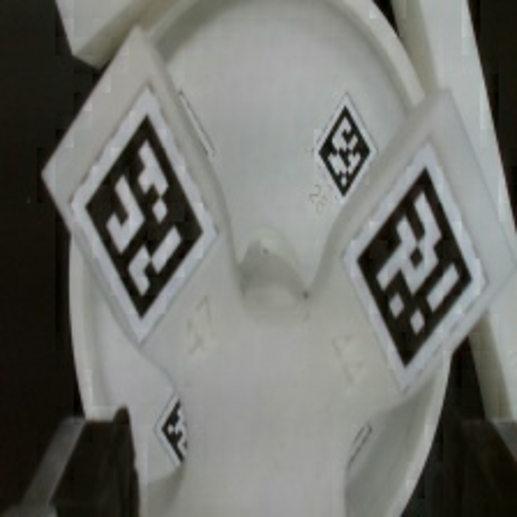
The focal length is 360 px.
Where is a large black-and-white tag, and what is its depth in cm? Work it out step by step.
Position in the image: (141, 213)
Edge pixels: (87, 239), (196, 190)
Apparent size = √((196 - 87)² + (239 - 190)²) = 120 px
Physical size ≈ 2.7 cm
Distance from the camera = focal length · physical size / apparent size = 360 · 2.7 / 120 = 8.1 cm
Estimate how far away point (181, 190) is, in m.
0.085
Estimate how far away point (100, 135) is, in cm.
8.4
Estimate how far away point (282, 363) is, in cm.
9.0
